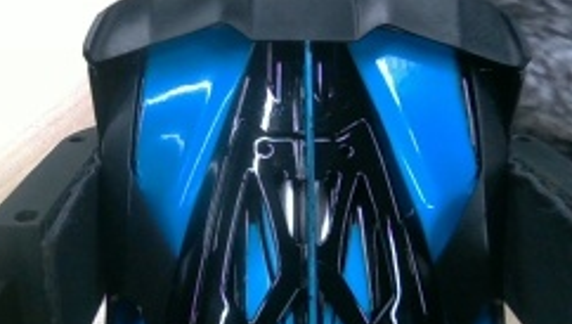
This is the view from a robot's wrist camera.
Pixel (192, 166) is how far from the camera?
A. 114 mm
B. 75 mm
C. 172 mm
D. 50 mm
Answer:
B. 75 mm
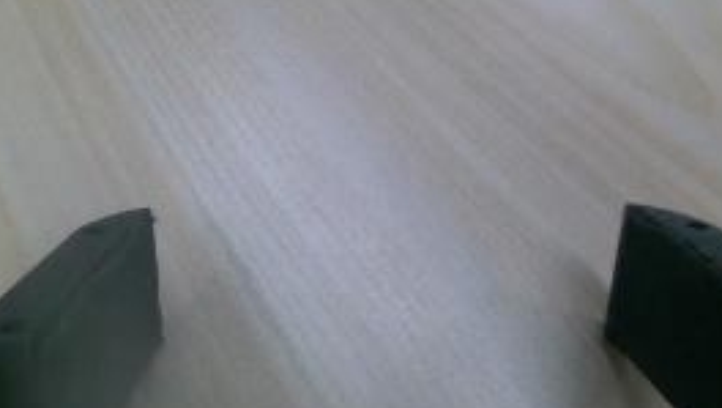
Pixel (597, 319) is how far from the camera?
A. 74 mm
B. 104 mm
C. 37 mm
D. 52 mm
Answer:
B. 104 mm
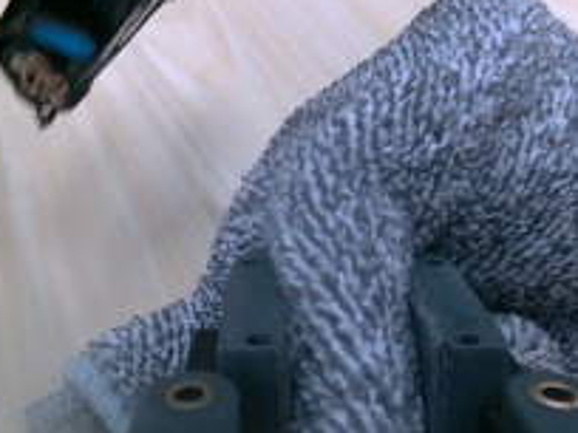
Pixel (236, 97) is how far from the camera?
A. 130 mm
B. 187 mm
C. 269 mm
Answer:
C. 269 mm
